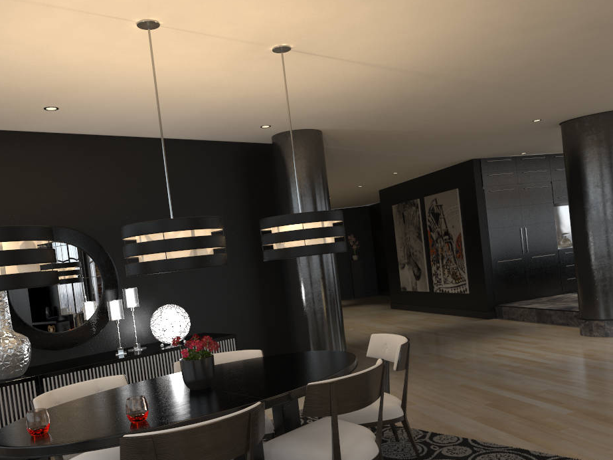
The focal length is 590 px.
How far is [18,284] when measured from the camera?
241 cm

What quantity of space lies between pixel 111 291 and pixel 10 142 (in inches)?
58.6

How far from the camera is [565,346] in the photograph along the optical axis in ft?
22.4

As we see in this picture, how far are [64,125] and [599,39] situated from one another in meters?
4.25

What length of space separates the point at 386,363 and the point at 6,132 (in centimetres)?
362

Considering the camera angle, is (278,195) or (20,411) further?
(278,195)

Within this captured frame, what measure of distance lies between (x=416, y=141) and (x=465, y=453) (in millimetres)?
4784

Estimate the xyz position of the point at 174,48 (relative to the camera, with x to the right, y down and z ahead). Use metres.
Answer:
(-0.79, -1.08, 3.62)

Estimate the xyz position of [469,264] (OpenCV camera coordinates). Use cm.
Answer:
(288, 62, 1027)

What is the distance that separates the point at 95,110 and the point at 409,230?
8.46m

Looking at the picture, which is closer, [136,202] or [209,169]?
[136,202]

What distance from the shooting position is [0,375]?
429cm

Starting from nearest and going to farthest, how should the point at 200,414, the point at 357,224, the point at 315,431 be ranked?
1. the point at 200,414
2. the point at 315,431
3. the point at 357,224

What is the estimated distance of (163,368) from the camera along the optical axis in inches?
195

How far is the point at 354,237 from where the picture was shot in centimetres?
1773

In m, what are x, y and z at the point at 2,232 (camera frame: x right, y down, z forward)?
(-1.22, 0.01, 2.39)

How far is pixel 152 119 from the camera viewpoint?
5.18 m

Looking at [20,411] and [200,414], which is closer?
[200,414]

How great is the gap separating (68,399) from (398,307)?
33.5 ft

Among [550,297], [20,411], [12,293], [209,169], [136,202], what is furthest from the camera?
[550,297]

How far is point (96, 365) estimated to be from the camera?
4.61 metres

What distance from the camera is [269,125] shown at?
586cm

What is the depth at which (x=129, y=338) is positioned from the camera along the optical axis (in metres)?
5.42
